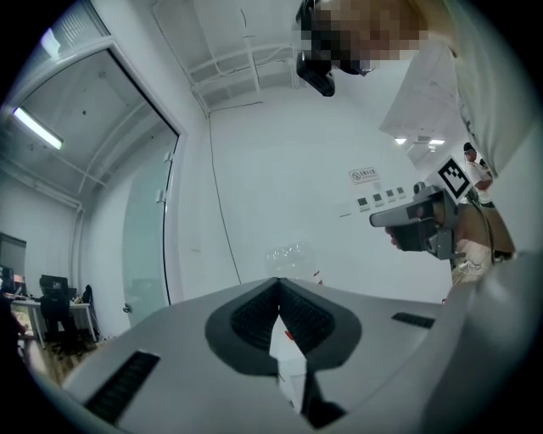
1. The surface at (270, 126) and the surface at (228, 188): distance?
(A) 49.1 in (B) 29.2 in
B
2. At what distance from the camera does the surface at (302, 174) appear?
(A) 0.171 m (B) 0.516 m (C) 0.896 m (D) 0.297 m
C
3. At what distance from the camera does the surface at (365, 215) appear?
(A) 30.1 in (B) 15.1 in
A
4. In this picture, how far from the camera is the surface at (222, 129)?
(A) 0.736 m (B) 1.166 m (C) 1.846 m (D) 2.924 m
B
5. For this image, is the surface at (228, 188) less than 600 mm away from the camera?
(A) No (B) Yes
A
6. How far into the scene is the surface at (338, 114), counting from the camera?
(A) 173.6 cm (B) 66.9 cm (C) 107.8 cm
C
